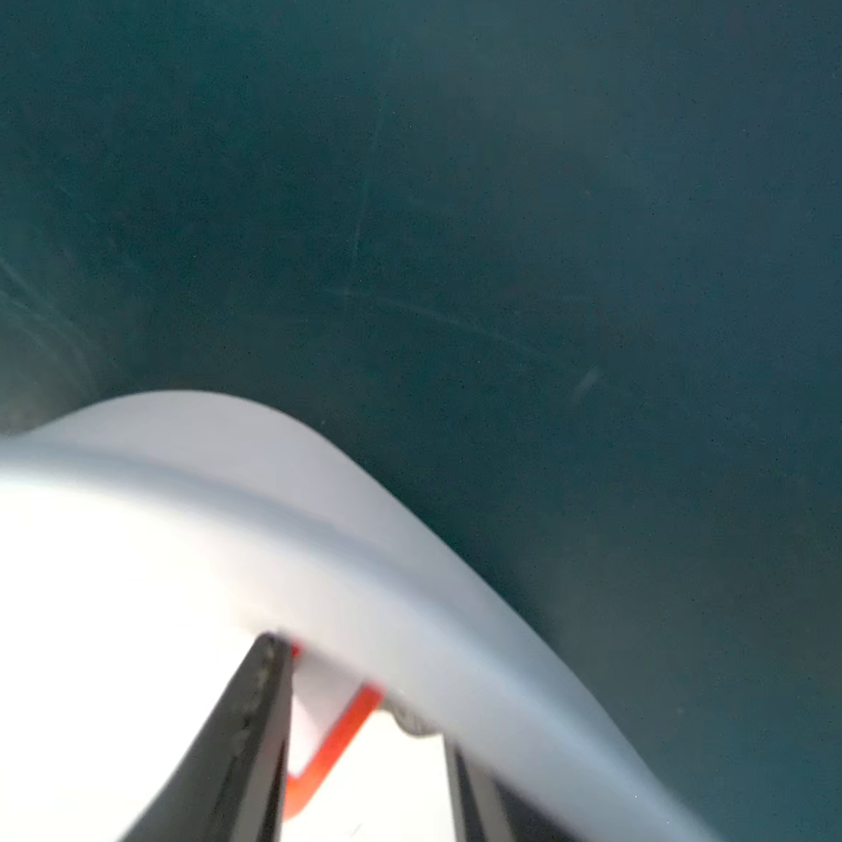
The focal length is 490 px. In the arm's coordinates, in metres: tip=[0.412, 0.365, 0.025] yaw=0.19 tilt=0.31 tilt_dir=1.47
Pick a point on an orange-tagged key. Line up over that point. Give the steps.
Orange-tagged key: at (337, 737)
Spot straight below the gripper: (354, 678)
Offset right in the picture ≈ -0.002 m
Offset up in the picture ≈ -0.013 m
Picture right, in the arm's axes = (cos(yaw), sin(yaw)) = (cos(0.19), sin(0.19)) = (0.982, 0.189)
Picture up, in the arm's axes = (-sin(yaw), cos(yaw)) = (-0.189, 0.982)
Move = offset right * picture right + offset up * picture up = -0.002 * (0.982, 0.189) + (-0.013) * (-0.189, 0.982) = (0.000, -0.013) m
New position = tip + move = (0.412, 0.365) + (0.000, -0.013) = (0.412, 0.352) m
Distance to move = sqrt(0.000^2 + (-0.013)^2) = 0.013 m
Lined up before moving (within 0.02 m)? 0.013 < 0.02, so yes
